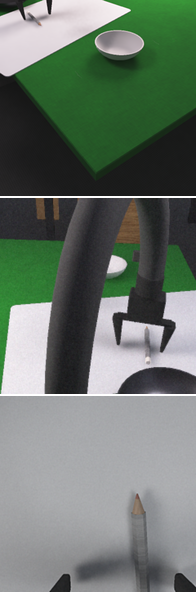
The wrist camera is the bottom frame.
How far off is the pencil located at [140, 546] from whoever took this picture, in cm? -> 15.2 centimetres.
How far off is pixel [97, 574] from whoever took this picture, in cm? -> 17.3 centimetres.
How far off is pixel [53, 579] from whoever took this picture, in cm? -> 17.8 centimetres.
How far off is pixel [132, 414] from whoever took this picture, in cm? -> 13.7 centimetres.
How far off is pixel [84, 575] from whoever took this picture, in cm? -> 17.4 centimetres.
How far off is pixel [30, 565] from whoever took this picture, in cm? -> 17.6 centimetres.
